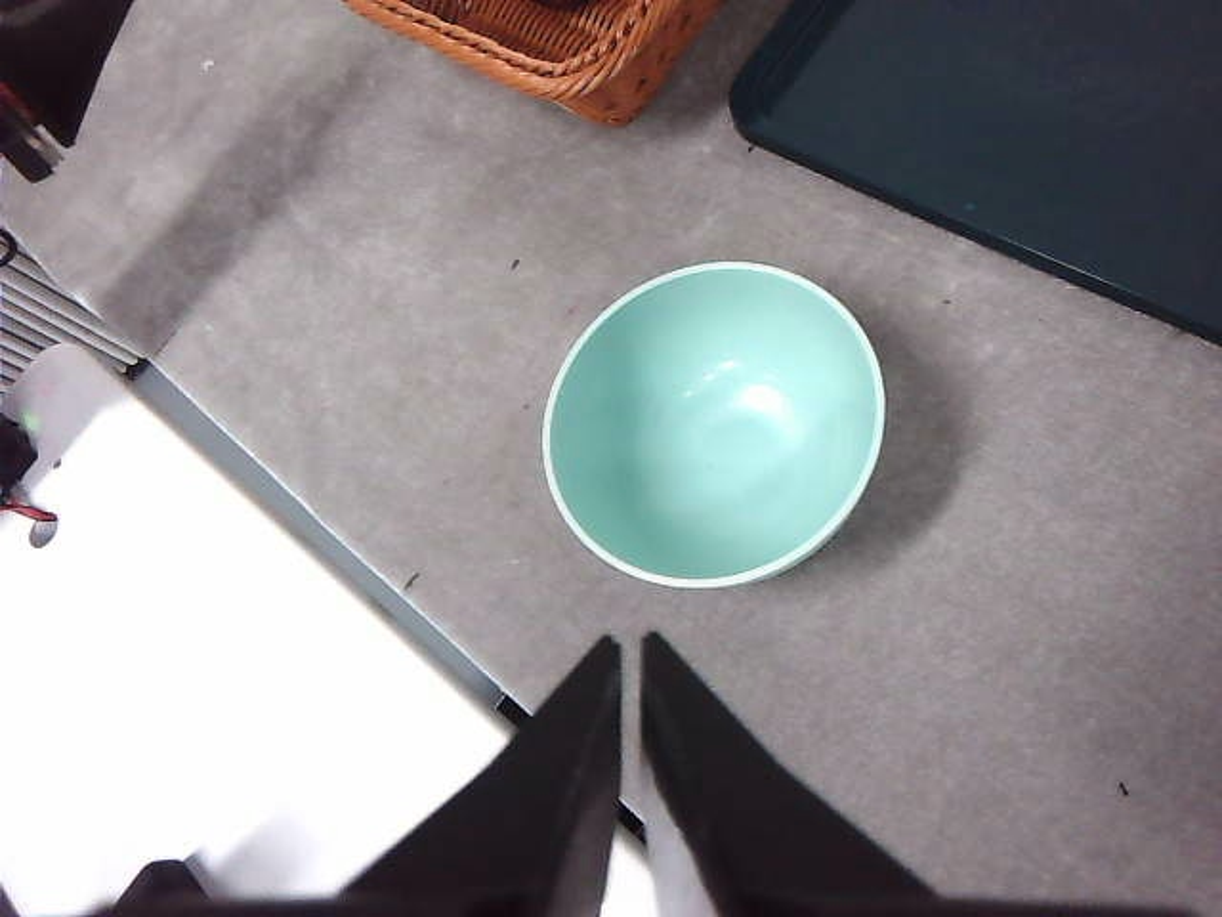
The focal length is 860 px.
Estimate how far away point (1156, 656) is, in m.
0.275
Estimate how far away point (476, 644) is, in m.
0.354
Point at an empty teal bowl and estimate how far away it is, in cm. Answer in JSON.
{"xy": [715, 423], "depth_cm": 34.4}
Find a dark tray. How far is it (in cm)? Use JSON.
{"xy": [1032, 132], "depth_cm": 34.6}
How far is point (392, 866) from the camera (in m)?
0.070
